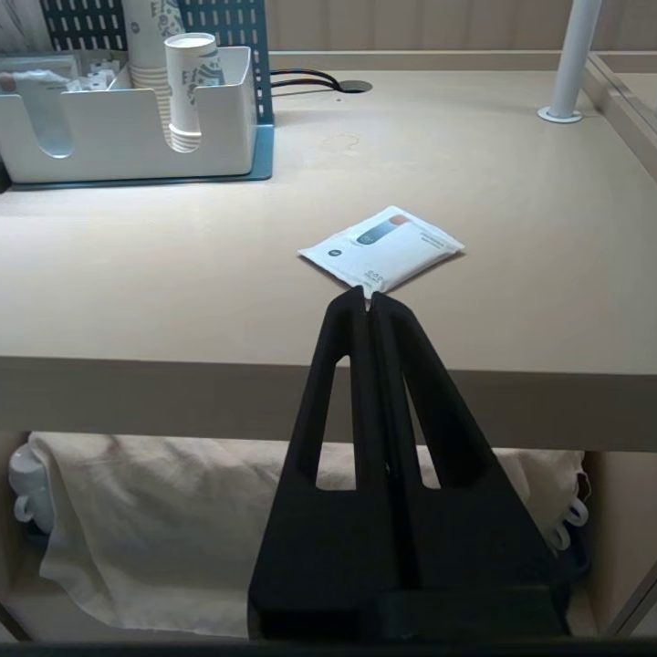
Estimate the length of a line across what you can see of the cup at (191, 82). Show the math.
Physical size ≈ 5.6 cm
Opposite edges: (170, 84), (225, 80)
Apparent size = √((225 - 170)² + (84 - 80)²) = 55 px
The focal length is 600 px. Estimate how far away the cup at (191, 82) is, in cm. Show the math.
Depth = focal length × physical size / apparent size = 600 × 5.6 / 55 = 61.1 cm
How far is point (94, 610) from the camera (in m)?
0.806
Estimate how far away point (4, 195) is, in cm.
66.3
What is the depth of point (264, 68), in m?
0.726
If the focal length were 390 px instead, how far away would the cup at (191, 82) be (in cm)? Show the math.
Depth = focal length × physical size / apparent size = 390 × 5.6 / 55 = 39.7 cm
